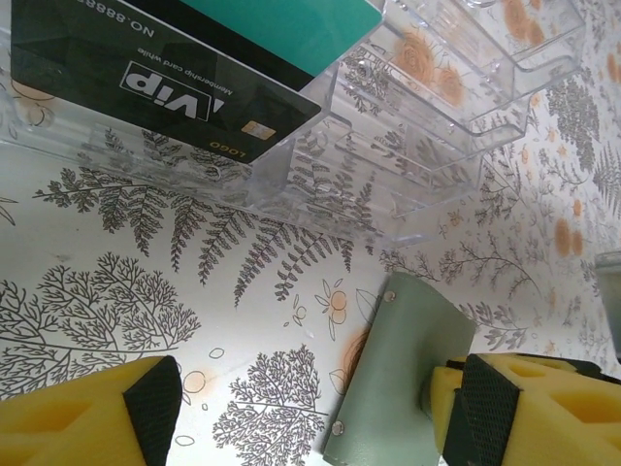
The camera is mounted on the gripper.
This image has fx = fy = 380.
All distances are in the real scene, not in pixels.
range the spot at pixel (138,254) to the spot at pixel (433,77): 223 mm.
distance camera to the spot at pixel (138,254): 142 mm.
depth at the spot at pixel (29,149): 123 mm.
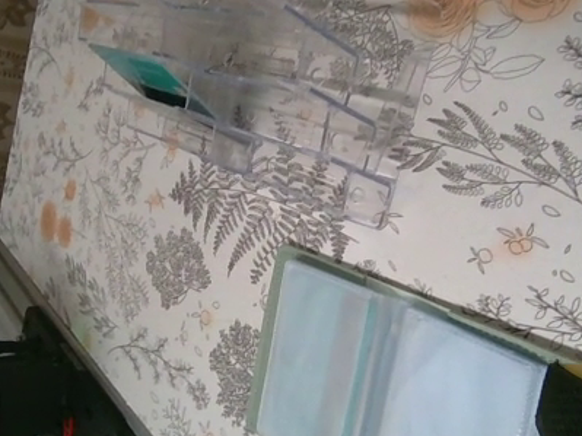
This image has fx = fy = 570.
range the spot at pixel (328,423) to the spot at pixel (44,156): 415 mm.
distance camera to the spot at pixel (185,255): 373 mm.
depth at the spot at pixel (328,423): 275 mm.
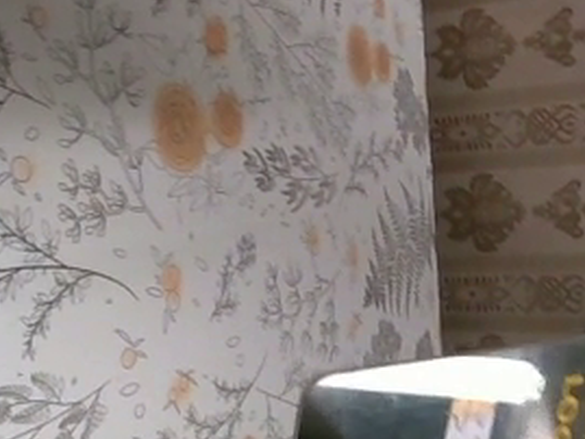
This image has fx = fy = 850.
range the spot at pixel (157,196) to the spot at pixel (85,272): 54 mm.
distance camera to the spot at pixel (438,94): 744 mm.
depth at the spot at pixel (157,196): 356 mm.
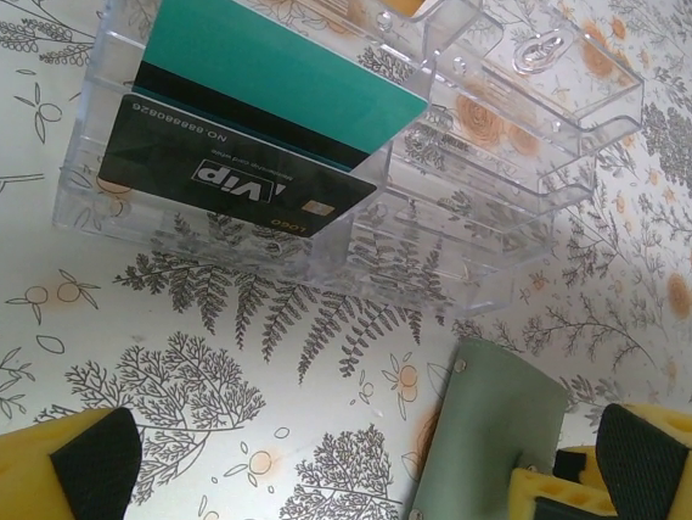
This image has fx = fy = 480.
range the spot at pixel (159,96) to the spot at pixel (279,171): 46 mm.
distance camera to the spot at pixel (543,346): 291 mm.
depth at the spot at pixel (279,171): 161 mm.
